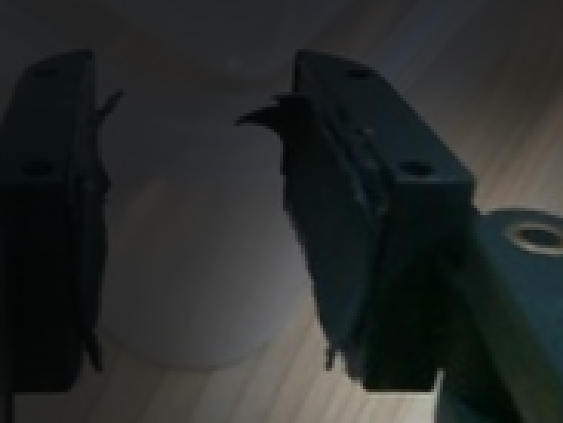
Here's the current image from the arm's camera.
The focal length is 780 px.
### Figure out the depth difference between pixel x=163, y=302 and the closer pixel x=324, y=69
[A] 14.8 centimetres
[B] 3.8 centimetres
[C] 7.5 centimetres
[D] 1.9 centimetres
[C] 7.5 centimetres

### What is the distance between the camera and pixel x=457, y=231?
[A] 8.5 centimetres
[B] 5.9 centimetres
[A] 8.5 centimetres

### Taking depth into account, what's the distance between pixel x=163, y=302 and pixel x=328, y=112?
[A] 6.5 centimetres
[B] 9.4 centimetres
[B] 9.4 centimetres

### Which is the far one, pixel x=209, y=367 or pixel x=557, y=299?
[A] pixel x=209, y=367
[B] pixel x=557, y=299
[A] pixel x=209, y=367

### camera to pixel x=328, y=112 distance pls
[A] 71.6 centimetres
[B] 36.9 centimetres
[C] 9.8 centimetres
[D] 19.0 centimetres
[C] 9.8 centimetres

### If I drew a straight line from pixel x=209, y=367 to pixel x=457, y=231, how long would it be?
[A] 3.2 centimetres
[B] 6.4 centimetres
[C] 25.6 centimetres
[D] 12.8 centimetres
[D] 12.8 centimetres

